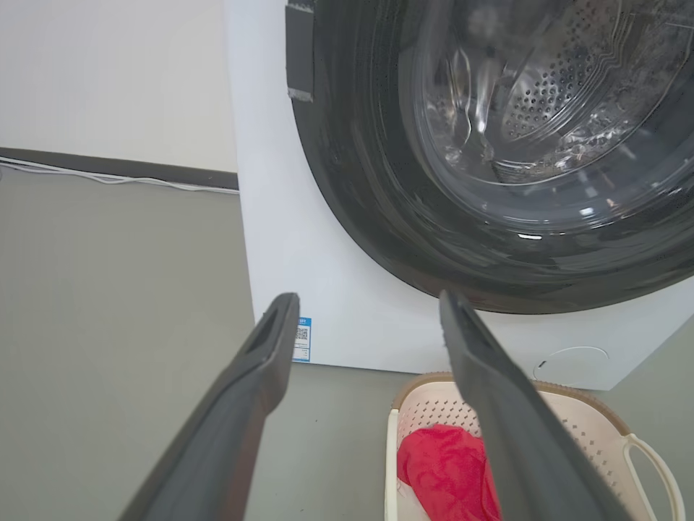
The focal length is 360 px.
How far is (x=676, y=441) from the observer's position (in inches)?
20.91

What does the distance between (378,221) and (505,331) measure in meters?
0.275

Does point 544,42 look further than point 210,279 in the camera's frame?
No

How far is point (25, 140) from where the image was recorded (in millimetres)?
1007

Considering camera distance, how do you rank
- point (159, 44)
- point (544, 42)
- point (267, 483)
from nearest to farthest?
point (544, 42), point (267, 483), point (159, 44)

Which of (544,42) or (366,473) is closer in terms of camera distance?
(544,42)

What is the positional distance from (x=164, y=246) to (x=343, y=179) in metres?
0.618

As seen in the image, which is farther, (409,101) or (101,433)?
(101,433)

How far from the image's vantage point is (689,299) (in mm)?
434

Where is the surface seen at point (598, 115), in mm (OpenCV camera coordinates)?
(256, -148, 334)

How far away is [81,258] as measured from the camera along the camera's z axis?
0.763 metres

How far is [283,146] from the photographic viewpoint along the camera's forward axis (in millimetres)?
345

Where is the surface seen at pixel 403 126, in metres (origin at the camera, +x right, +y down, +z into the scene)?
(0.052, -0.126, 0.326)

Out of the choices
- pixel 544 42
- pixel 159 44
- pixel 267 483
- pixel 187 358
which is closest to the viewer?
pixel 544 42

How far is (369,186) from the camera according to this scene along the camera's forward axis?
0.346 meters

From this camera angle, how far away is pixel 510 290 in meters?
0.408

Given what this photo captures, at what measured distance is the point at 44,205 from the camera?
2.904 ft

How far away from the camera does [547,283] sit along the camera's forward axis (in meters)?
0.397

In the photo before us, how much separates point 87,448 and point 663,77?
0.799m

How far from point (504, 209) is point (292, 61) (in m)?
0.262

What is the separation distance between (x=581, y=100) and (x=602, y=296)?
0.223m

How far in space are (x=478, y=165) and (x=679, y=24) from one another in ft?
0.683

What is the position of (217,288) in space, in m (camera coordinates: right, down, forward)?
(-0.255, 0.054, 0.724)
